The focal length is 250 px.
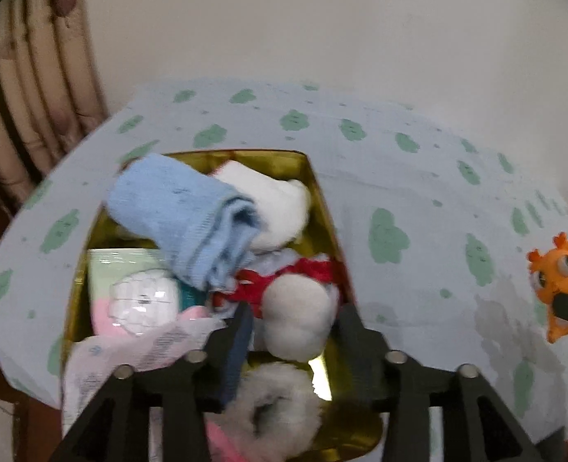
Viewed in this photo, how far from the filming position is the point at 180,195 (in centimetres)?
14.3

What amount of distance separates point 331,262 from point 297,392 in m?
0.09

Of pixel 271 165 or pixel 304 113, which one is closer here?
pixel 271 165

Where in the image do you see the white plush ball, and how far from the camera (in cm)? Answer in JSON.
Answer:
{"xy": [296, 315], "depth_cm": 10.8}

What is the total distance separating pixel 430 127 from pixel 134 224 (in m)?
0.52

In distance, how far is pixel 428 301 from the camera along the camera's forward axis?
0.19m

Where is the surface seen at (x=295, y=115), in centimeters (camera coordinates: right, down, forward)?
(1.6, -18.6, 37.6)

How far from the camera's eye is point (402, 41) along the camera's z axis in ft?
1.12

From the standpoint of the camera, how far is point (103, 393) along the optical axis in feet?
0.17

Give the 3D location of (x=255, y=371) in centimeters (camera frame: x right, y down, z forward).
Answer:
(-1.5, 6.8, 10.8)

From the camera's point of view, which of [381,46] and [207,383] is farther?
[381,46]

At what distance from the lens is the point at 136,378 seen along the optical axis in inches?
2.50

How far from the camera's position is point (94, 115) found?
0.53 meters

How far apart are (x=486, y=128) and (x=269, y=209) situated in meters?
0.58

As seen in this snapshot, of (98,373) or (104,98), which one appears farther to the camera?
(104,98)

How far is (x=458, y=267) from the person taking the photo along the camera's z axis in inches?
8.35

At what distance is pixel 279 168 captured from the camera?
0.752 ft

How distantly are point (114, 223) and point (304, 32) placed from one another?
464 millimetres
